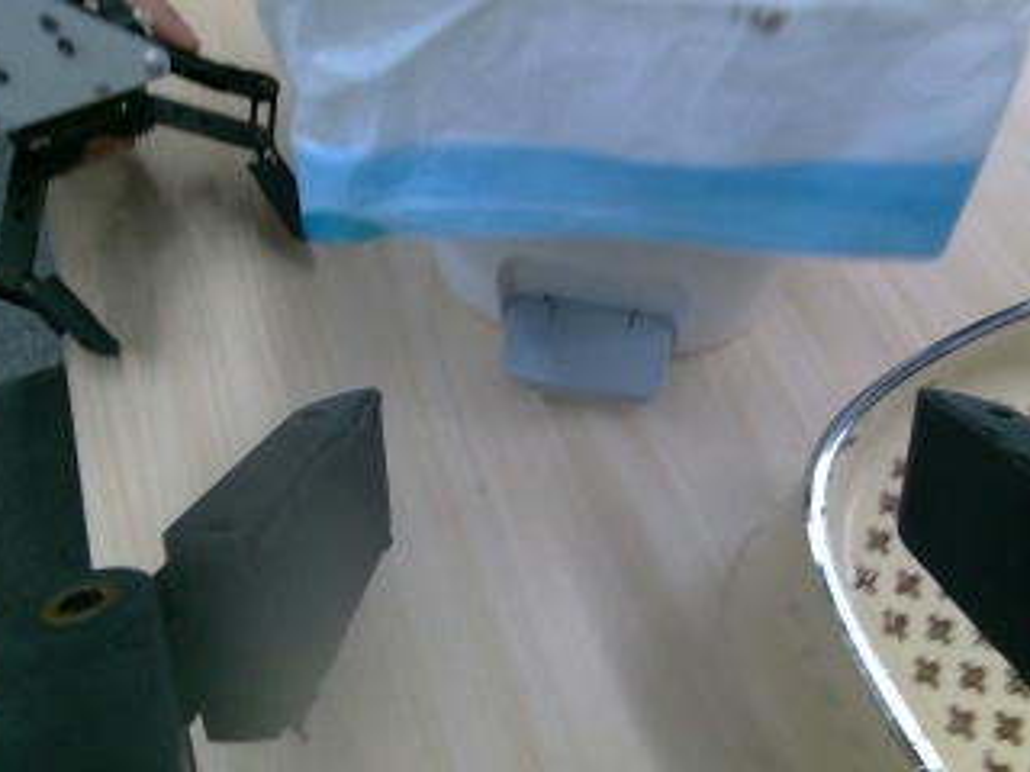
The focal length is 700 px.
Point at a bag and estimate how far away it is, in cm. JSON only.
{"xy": [725, 123], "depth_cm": 13.1}
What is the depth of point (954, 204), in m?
0.126
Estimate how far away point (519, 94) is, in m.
0.144
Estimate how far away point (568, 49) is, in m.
0.135
